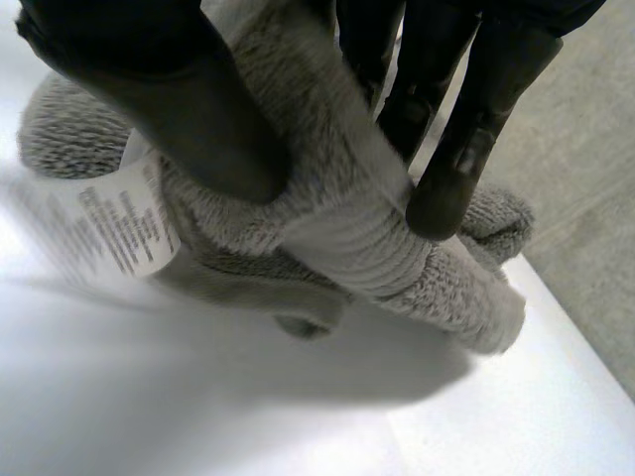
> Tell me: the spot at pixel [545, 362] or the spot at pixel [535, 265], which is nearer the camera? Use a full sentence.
Of the two, the spot at pixel [545, 362] and the spot at pixel [535, 265], the one nearest the camera is the spot at pixel [545, 362].
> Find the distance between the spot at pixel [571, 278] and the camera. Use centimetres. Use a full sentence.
The camera depth at the spot at pixel [571, 278] is 61.6 centimetres.
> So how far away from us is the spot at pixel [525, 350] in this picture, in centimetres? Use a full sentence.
The range from the camera to the spot at pixel [525, 350] is 45.5 centimetres.
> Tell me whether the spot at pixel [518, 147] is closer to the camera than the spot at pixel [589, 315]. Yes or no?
no
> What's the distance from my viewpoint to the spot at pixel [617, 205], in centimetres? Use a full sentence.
The estimated depth of the spot at pixel [617, 205] from the camera is 58.8 centimetres.
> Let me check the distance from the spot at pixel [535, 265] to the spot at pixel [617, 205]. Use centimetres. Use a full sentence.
The distance of the spot at pixel [535, 265] from the spot at pixel [617, 205] is about 14.6 centimetres.
